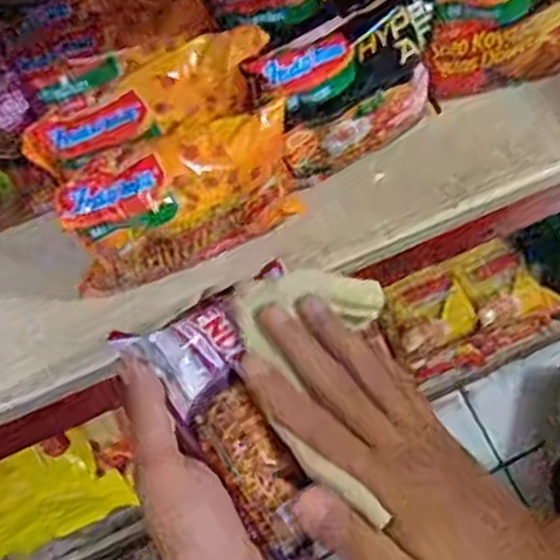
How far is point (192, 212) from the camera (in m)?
0.44
